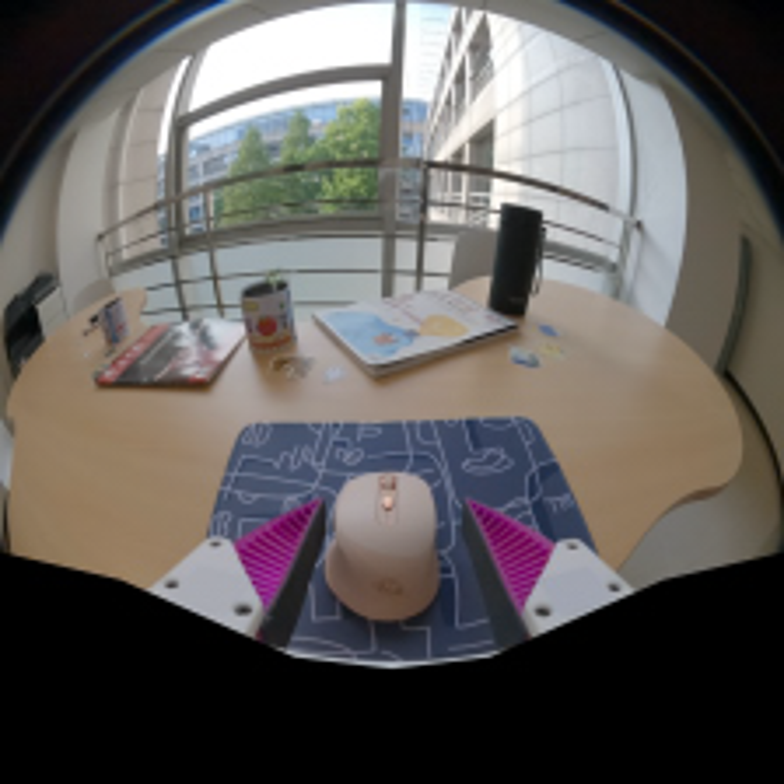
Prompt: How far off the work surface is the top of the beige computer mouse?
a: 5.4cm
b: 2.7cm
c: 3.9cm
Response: a

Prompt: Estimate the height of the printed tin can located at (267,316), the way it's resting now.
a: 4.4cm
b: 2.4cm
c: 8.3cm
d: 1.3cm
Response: c

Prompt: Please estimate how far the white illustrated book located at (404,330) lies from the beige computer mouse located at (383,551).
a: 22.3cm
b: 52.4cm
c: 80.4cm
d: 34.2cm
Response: d

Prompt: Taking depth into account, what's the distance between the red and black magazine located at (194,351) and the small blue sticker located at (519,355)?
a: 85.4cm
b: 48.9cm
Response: b

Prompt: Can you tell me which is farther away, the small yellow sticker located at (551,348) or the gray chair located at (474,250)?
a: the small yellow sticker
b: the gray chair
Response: b

